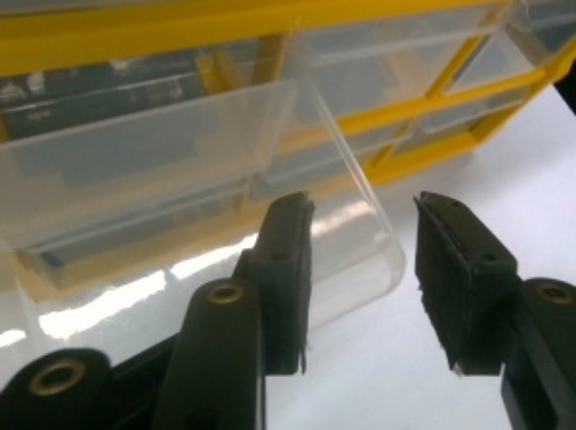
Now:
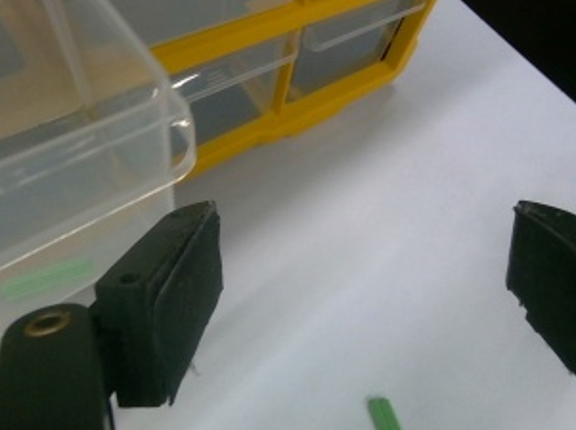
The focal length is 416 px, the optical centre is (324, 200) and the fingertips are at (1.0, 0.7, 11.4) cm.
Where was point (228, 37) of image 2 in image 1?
[365, 120]
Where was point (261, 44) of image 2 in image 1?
[384, 126]
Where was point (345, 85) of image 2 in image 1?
[433, 150]
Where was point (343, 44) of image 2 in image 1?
[448, 127]
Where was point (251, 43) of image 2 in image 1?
[380, 125]
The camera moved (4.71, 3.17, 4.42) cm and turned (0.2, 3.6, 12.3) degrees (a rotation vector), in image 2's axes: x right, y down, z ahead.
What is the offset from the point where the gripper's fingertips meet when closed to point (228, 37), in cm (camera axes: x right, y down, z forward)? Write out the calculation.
Same point in image 1: (365, 120)
Lens distortion: small
Corrected for the turn = (365, 120) rotated by (-0.2, -3.6, -12.3) degrees = (321, 118)
Parallax in x = 321 - 228 = 93 px
Pixels from centre = 321 - 324 = -3 px
Depth = (focal length * move right - pixels from centre * move ahead) / parallax = (416 * 4.71 - (-3) * 4.42) / 93 = (1959.36 - (-13.26)) / 93 = 1972.62 / 93 = 21.2 cm
Right of the camera = (x - centre x) * depth / focal length = (228 - 324) * 21.2 / 416 = -4.9 cm
Down from the camera = (y - centre y) * depth / focal length = (37 - 200) * 21.2 / 416 = -8.3 cm
From the fingertips = (right, down, depth) - fingertips = (-4.9, -8.3, 21.2) - (1.0, 0.7, 11.4) = (-5.9, -9.0, 9.8) cm
Between the fingers? no
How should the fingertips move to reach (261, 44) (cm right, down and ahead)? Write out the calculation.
Same point in image 1: (384, 126)
Lens distortion: small
Corrected for the turn = (384, 126) rotated by (-0.2, -3.6, -12.3) degrees = (341, 120)
Parallax in x = 341 - 261 = 80 px
Pixels from centre = 341 - 324 = 17 px
Depth = (focal length * move right - pixels from centre * move ahead) / parallax = (416 * 4.71 - 17 * 4.42) / 80 = (1959.36 - 75.14) / 80 = 1884.22 / 80 = 23.6 cm
Right of the camera = (x - centre x) * depth / focal length = (261 - 324) * 23.6 / 416 = -3.6 cm
Down from the camera = (y - centre y) * depth / focal length = (44 - 200) * 23.6 / 416 = -8.9 cm
From the fingertips = (right, down, depth) - fingertips = (-3.6, -8.9, 23.6) - (1.0, 0.7, 11.4) = (-4.6, -9.6, 12.2) cm
Between the fingers? no
